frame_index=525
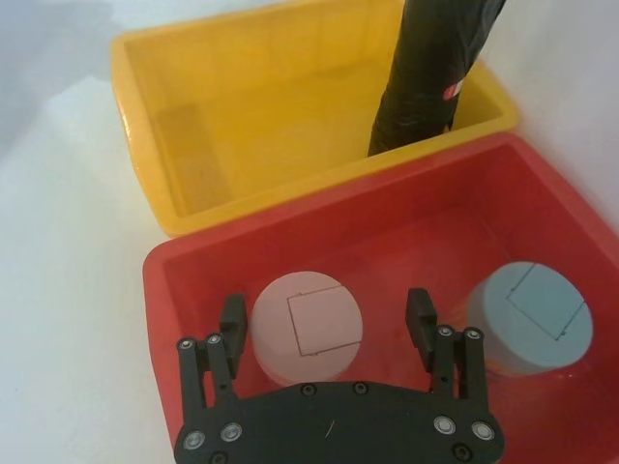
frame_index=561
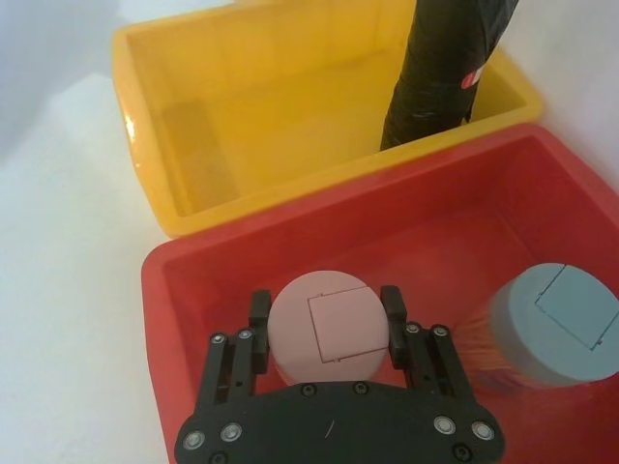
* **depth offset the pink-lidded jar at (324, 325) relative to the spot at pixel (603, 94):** -0.050 m
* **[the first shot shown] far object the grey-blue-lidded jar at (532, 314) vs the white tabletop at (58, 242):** the white tabletop
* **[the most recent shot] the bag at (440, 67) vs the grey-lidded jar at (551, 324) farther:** the bag
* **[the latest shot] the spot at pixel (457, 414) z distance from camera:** 0.105 m
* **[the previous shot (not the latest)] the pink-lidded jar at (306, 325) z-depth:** 0.163 m
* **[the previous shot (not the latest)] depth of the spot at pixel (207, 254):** 0.203 m
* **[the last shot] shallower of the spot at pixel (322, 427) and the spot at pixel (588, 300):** the spot at pixel (322, 427)
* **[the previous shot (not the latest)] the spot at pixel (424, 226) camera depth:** 0.278 m
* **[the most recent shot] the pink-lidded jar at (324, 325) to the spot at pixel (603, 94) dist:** 0.198 m
